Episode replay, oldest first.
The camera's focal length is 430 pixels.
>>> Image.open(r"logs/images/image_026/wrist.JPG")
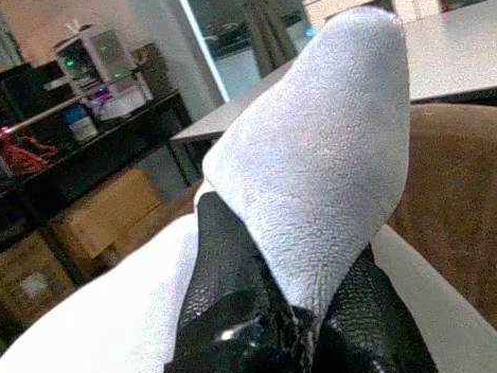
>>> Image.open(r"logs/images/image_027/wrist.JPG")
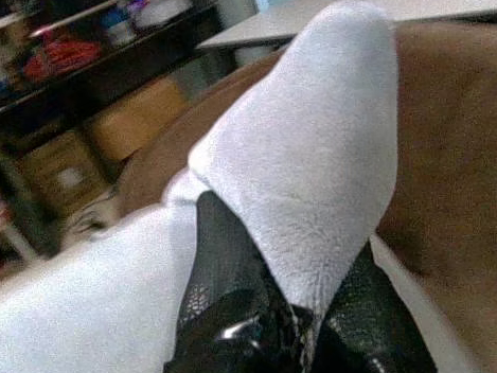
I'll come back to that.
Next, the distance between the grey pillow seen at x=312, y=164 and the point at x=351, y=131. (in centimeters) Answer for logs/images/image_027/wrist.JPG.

0.9 centimeters

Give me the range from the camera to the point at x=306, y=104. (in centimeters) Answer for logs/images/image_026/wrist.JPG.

7.5 centimeters

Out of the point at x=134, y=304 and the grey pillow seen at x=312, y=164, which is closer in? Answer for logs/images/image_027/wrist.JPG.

The grey pillow seen at x=312, y=164

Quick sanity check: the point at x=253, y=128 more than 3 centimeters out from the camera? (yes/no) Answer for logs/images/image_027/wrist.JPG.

Yes

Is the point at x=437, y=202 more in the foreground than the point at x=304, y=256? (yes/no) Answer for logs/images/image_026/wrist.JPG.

No

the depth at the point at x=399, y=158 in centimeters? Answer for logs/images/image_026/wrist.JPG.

7.9 centimeters

